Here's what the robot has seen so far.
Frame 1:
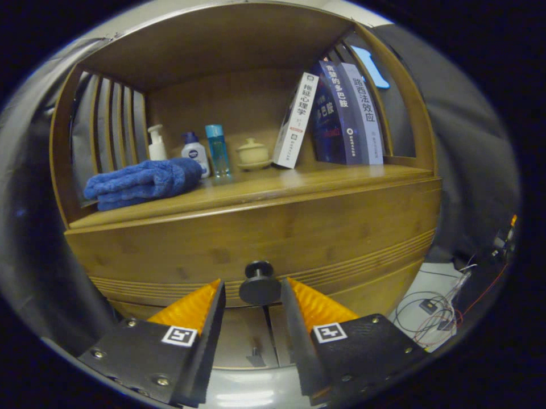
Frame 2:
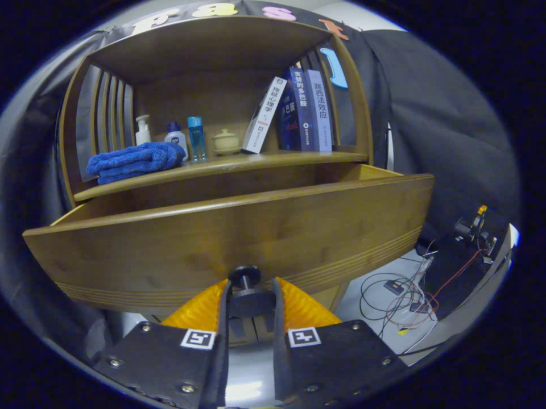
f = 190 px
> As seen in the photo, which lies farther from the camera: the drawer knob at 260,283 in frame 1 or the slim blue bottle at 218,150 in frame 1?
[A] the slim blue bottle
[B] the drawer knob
A
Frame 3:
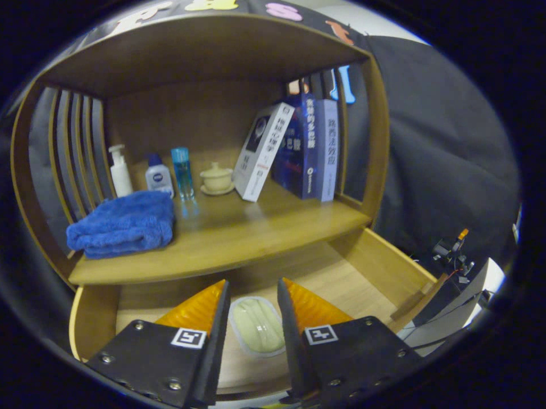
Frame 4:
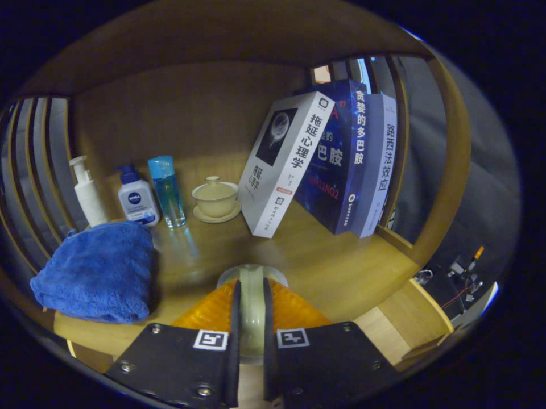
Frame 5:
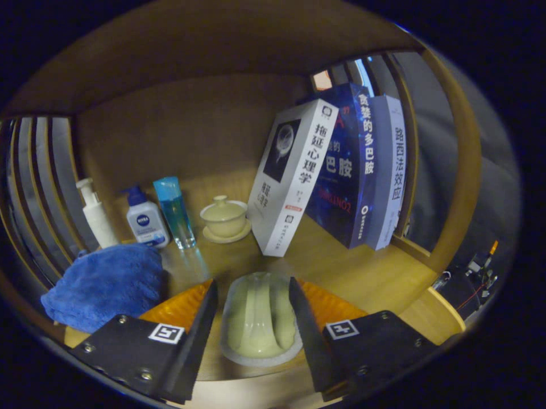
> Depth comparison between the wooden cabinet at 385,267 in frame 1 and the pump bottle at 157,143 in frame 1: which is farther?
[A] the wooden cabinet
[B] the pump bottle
B
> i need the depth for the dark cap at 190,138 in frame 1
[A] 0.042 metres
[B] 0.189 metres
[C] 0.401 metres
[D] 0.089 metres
C
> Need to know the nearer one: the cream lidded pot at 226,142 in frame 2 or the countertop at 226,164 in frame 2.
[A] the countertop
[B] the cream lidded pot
A
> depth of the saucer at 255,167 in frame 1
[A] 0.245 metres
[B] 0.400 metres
B
